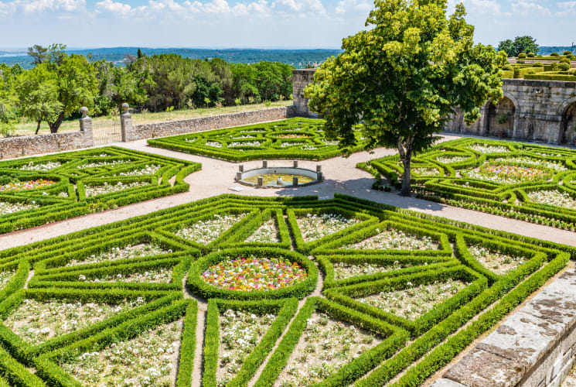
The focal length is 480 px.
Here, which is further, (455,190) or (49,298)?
(455,190)

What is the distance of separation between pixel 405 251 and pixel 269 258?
3.90 m

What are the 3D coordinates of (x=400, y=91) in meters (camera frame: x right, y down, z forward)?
(4.06, -3.65, 17.22)

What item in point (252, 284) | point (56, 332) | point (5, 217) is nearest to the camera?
point (56, 332)

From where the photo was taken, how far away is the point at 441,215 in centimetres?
1700

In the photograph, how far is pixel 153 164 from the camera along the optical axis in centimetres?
2453

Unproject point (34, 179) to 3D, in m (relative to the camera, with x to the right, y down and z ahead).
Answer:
(-11.46, -0.61, 21.64)

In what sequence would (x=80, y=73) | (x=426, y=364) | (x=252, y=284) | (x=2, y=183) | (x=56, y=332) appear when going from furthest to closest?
1. (x=80, y=73)
2. (x=2, y=183)
3. (x=252, y=284)
4. (x=56, y=332)
5. (x=426, y=364)

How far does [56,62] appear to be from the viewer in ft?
134

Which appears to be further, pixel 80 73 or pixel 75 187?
pixel 80 73

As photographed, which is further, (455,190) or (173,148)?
(173,148)

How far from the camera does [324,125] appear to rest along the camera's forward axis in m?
19.7

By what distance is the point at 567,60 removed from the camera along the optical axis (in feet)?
143

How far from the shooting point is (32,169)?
23.0m

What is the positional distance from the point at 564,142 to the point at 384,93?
61.2ft

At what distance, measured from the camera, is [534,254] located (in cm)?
1349

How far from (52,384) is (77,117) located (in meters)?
55.3

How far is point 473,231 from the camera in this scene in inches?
594

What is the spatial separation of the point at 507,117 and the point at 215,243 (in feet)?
82.5

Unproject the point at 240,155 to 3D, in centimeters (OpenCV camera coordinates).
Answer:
(-256, -200, 2561)

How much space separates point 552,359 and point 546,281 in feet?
18.3

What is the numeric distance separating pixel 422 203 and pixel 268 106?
3461 cm

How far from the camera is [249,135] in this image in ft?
107
